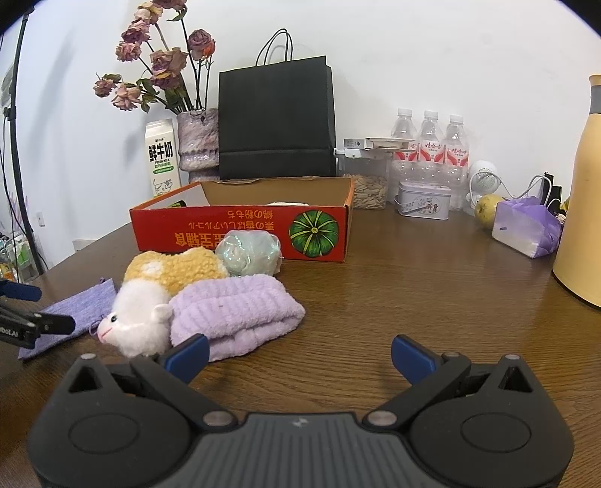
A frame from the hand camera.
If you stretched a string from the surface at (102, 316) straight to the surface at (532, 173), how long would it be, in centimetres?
Approximately 88.4 centimetres.
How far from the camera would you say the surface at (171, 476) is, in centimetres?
3.5 centimetres from the camera.
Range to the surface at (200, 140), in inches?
It's roughly 21.9 inches from the lens.
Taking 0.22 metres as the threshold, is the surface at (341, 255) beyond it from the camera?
yes
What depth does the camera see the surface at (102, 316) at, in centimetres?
It's roughly 22.8 centimetres from the lens.
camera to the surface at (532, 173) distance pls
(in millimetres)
Estimated at 495 millimetres.
